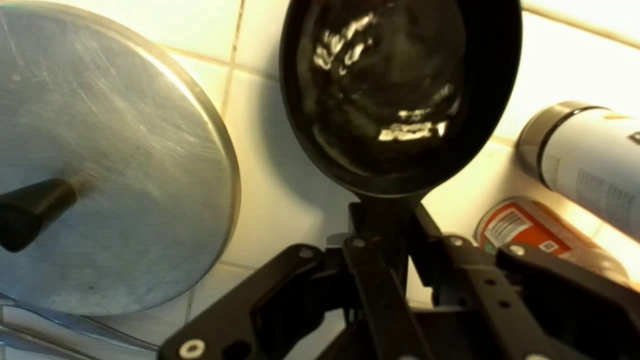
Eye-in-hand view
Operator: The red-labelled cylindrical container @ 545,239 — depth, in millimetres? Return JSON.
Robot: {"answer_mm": 169}
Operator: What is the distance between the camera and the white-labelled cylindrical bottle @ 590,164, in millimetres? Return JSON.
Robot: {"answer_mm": 149}
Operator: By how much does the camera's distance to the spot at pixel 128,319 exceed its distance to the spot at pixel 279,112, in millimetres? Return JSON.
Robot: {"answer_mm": 45}
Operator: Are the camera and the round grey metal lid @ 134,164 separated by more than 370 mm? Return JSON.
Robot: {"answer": false}
